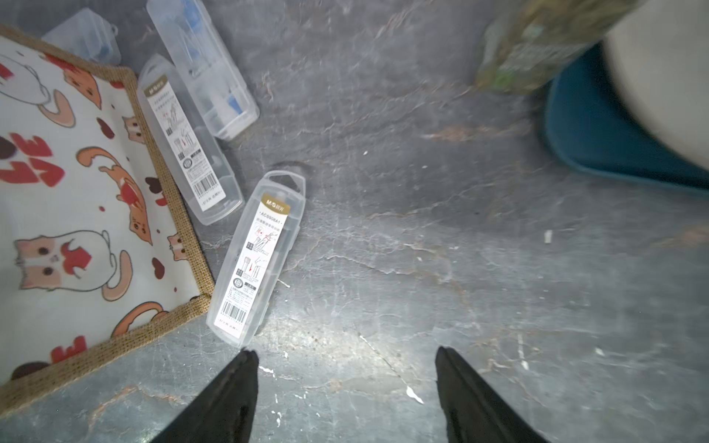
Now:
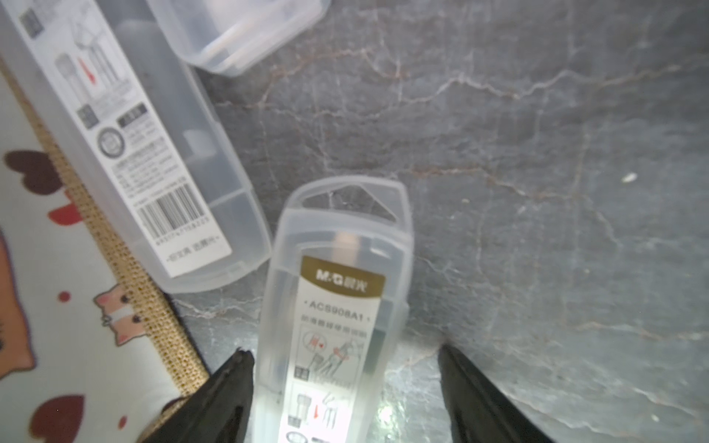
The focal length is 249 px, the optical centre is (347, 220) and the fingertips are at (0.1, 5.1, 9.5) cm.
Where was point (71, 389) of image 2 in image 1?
[160, 260]
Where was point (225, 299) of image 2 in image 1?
[224, 235]
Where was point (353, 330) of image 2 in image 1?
[275, 227]
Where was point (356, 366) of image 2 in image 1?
[272, 245]
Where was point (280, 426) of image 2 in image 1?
[232, 275]
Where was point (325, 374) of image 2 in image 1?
[259, 247]
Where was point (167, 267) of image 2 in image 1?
[201, 207]
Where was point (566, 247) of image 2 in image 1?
[354, 182]
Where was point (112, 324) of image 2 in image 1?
[173, 250]
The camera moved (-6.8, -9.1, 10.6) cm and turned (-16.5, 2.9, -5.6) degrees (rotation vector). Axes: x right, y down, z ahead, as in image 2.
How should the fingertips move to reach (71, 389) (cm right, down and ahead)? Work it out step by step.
In image 1: (160, 260)
Lens distortion: small
With the camera's turn undone = (160, 260) rotated by (16.5, -2.9, 5.6) degrees = (139, 168)
Disparity in y = 168 - 389 = -221 px
Pixels from centre = 168 - 220 = -52 px
Depth = (focal length · move down - pixels from centre · move ahead) / disparity = (249 · (-9.1) - (-52) · 10.6) / (-221) = (-2265.9 - (-551.2)) / (-221) = -1714.7 / (-221) = 7.8 cm
Right of the camera ≈ -8.7 cm
Down from the camera ≈ 4.9 cm
From the fingertips = (right, down, depth) - fingertips = (-8.7, 4.9, 7.8) - (0.1, 5.1, 9.5) = (-8.8, -0.2, -1.7) cm
Between the fingers? no
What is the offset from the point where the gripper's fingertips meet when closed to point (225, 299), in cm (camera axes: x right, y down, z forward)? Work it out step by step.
In image 1: (224, 235)
Lens distortion: small
With the camera's turn undone = (224, 235) rotated by (16.5, -2.9, 5.6) degrees = (206, 148)
Disparity in y = 148 - 299 = -151 px
Pixels from centre = 148 - 220 = -72 px
Depth = (focal length · move down - pixels from centre · move ahead) / disparity = (249 · (-9.1) - (-72) · 10.6) / (-151) = (-2265.9 - (-763.2)) / (-151) = -1502.7 / (-151) = 10.0 cm
Right of the camera ≈ -4.9 cm
Down from the camera ≈ 2.9 cm
From the fingertips = (right, down, depth) - fingertips = (-4.9, 2.9, 10.0) - (0.1, 5.1, 9.5) = (-5.0, -2.2, 0.5) cm
Between the fingers? no
